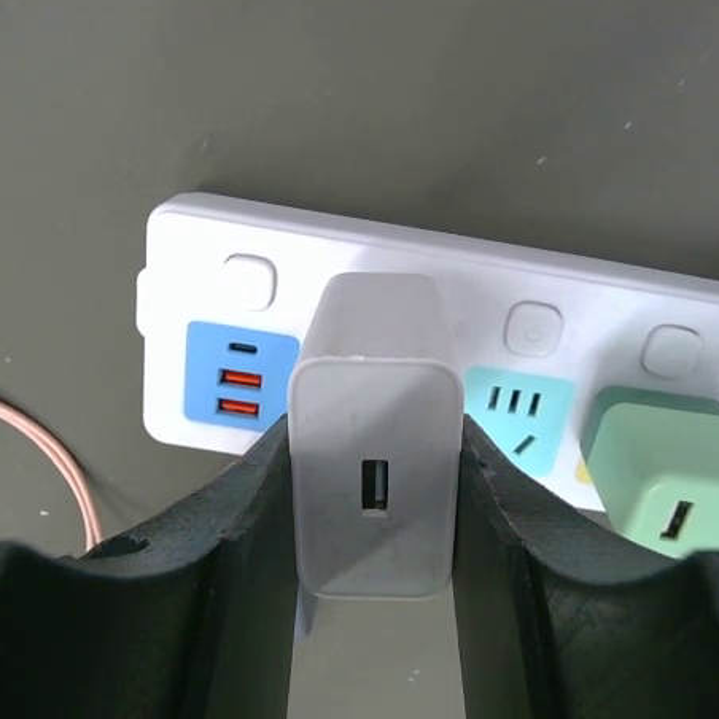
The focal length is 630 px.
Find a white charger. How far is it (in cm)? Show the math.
Pixel: (373, 417)
Opposite edges: (290, 436), (460, 436)
Apparent span = 460 - 290 = 170 px
True span ≈ 3.1 cm
Depth = focal length · true span / apparent span = 630 · 3.1 / 170 = 11.5 cm
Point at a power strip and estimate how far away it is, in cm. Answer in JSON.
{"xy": [443, 264], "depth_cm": 17.6}
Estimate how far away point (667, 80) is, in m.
0.182
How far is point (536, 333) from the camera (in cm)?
18.1
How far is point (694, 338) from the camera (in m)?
0.180
